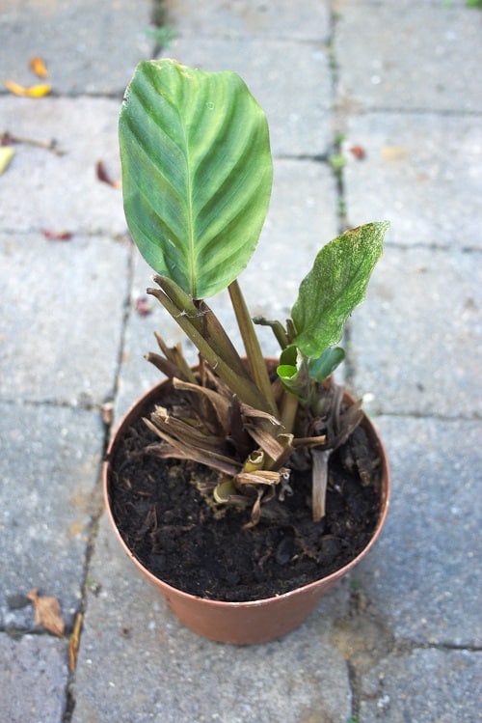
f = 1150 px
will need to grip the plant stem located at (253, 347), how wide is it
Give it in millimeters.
8 mm
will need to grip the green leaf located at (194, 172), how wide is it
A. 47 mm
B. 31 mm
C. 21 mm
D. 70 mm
D.
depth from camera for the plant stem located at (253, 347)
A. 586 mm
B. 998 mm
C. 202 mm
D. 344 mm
A.
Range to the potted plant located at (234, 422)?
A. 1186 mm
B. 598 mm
B.
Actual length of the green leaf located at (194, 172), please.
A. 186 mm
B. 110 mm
B.
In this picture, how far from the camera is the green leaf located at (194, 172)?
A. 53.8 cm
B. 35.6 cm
A.
